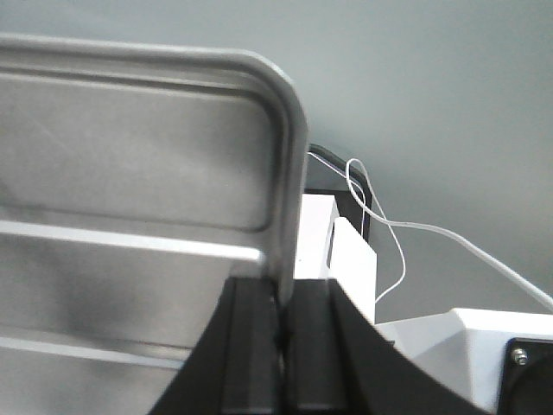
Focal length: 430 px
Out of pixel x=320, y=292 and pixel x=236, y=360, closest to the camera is pixel x=236, y=360.
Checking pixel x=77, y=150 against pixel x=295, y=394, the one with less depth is pixel x=295, y=394.
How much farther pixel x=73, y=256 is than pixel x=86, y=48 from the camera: 26 mm.
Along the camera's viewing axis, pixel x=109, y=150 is 113 mm out.
